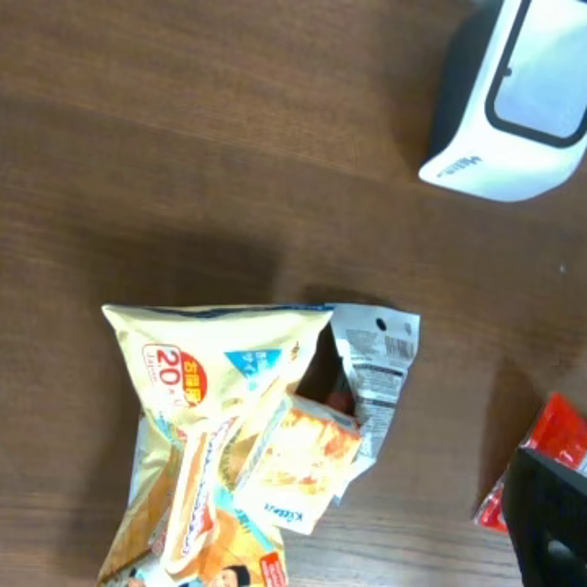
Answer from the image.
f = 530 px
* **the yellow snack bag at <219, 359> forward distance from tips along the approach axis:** 170 mm.
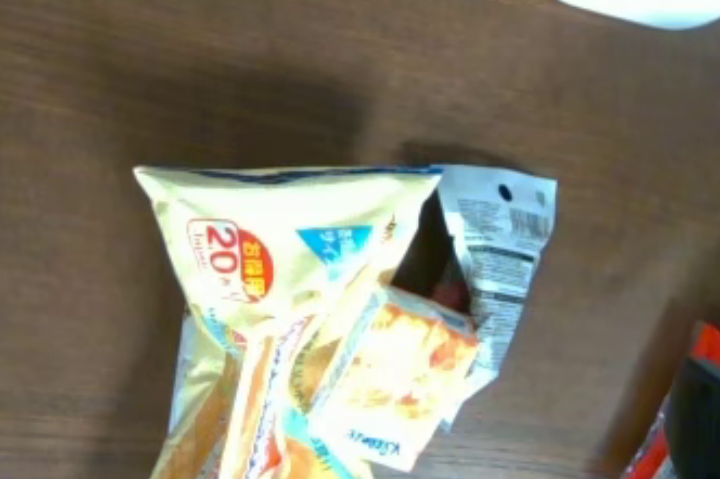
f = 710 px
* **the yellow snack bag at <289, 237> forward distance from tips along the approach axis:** 171 mm.
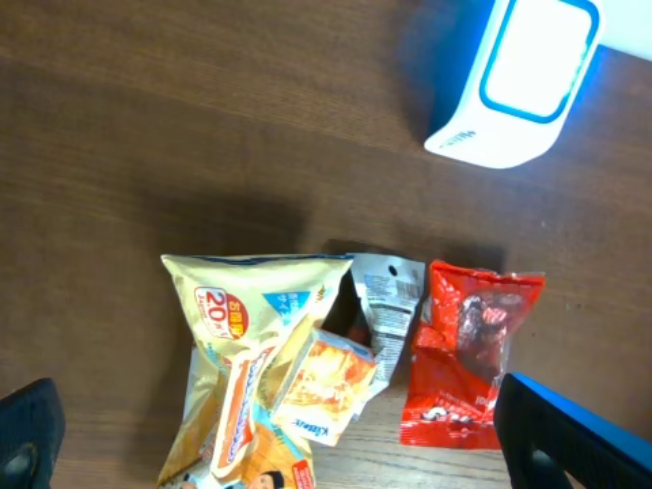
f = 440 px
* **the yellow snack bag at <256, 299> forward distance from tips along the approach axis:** 170 mm.
